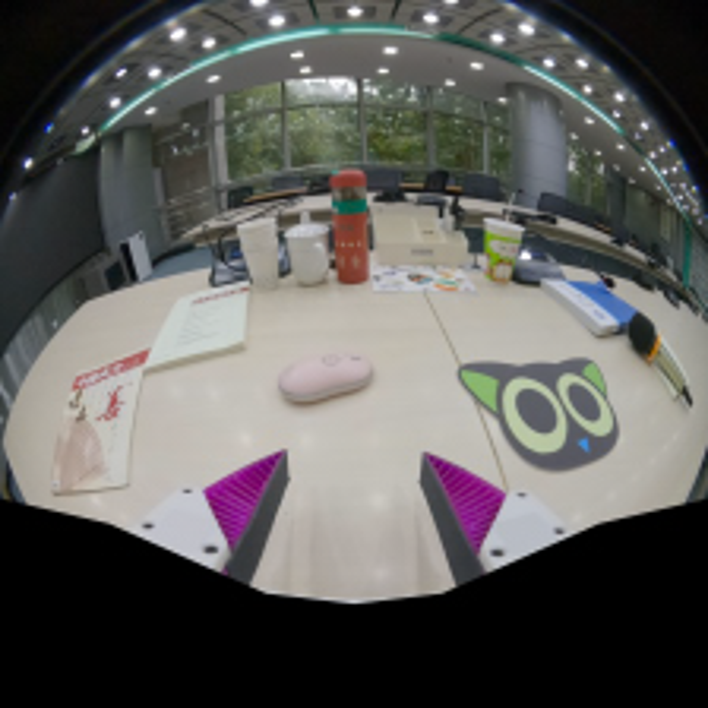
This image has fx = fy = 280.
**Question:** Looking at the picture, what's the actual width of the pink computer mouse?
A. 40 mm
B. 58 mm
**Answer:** A. 40 mm

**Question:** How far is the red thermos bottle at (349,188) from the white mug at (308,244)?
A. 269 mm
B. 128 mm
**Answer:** B. 128 mm

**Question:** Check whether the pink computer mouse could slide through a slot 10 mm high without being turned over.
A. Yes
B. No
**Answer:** B. No

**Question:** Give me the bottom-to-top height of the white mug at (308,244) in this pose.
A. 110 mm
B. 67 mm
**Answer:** A. 110 mm

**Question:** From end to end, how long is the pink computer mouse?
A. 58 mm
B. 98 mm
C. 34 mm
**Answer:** B. 98 mm

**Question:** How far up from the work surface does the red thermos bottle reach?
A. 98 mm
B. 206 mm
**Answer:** B. 206 mm

